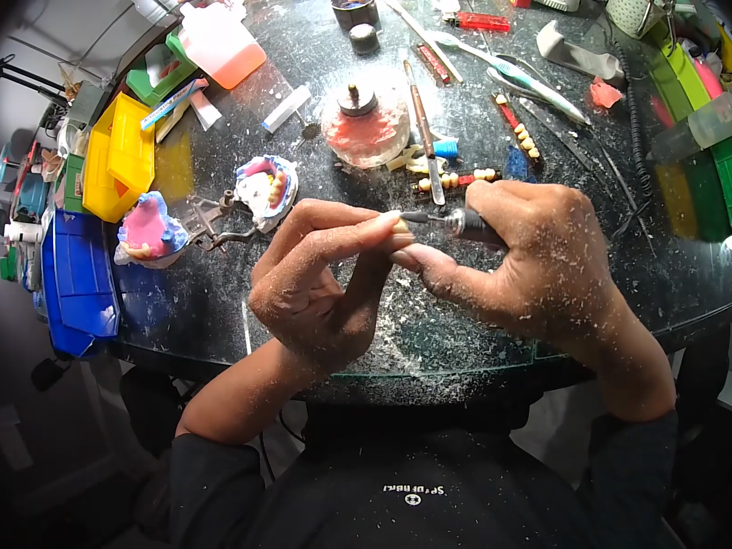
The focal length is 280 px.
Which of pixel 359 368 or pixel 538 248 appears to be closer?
pixel 538 248

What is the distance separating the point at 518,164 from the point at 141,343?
526mm

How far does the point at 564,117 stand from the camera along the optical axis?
0.678ft

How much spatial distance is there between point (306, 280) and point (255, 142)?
21.8 cm

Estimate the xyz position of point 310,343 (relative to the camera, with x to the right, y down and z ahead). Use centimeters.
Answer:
(-3.0, 3.8, 14.8)

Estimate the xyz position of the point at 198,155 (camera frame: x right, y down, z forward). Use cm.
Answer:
(-20.8, -14.5, 28.1)

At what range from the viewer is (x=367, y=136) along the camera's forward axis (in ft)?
0.645

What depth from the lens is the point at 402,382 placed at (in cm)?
24.4

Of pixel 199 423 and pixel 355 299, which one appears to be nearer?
pixel 355 299

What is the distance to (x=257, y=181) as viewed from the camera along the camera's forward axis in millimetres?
247

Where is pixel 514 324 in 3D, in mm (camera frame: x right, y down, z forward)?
(76, 26, 128)

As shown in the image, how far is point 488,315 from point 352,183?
17.1cm

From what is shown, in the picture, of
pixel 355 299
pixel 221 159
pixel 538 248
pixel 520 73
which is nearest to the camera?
pixel 538 248

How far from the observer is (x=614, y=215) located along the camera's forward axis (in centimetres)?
19.9

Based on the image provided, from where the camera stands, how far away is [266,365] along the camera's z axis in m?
0.196

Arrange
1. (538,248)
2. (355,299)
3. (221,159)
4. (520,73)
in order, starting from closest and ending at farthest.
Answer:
(538,248) → (355,299) → (520,73) → (221,159)

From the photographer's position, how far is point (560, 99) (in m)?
0.185

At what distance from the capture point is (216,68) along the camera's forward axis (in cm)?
22.7

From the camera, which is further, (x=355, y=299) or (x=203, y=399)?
(x=203, y=399)

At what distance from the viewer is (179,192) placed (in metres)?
0.286

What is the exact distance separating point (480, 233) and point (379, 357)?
15.3 cm

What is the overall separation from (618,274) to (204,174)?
471 mm

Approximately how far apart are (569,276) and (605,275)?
0.036 metres
